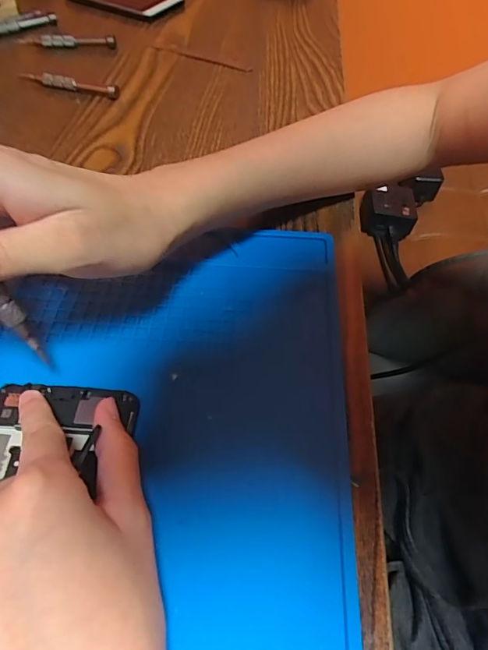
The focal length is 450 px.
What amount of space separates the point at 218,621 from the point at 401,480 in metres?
0.304

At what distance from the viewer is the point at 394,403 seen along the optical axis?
1.593 feet

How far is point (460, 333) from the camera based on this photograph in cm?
55.6

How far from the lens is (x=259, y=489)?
0.200 meters

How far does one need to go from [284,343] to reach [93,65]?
39.4 centimetres

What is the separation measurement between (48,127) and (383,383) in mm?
485

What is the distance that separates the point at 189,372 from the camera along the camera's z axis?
9.22 inches

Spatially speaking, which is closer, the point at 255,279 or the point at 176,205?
the point at 176,205

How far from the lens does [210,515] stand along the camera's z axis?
0.193 meters

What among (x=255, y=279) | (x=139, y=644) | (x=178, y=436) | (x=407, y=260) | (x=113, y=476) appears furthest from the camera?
(x=407, y=260)

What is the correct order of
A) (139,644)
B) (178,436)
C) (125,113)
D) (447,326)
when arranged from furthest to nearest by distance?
1. (447,326)
2. (125,113)
3. (178,436)
4. (139,644)

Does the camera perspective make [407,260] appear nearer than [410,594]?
No

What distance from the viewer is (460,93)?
296 mm

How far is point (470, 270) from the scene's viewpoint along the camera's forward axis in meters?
0.544

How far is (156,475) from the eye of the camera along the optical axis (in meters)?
0.201

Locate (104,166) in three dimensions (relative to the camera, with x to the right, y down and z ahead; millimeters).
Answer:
(-108, -124, 349)

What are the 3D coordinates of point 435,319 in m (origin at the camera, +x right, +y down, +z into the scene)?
(0.241, -0.006, 0.564)

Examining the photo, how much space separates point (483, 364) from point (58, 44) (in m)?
0.605

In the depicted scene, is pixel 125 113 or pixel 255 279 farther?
pixel 125 113

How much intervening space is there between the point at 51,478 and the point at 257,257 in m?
0.181

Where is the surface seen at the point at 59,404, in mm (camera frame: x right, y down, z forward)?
(-89, 38, 215)

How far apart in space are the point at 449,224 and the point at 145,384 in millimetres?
679

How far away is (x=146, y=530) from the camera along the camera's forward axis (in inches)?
6.60
